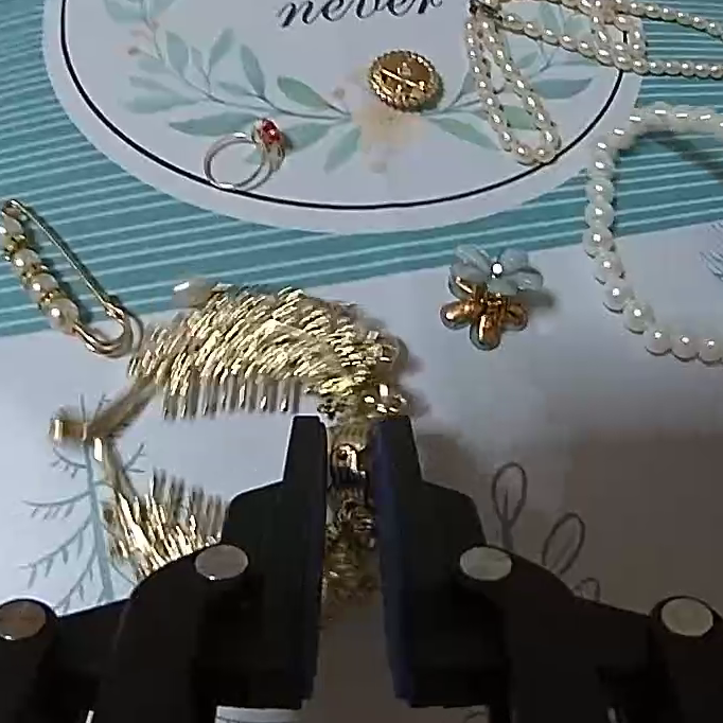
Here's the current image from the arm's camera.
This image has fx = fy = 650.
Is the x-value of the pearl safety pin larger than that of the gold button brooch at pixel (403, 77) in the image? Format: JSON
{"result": "no"}

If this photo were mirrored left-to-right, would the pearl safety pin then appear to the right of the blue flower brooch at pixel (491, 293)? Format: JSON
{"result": "yes"}

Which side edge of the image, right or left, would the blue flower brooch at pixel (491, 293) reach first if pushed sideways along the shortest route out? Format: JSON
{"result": "right"}

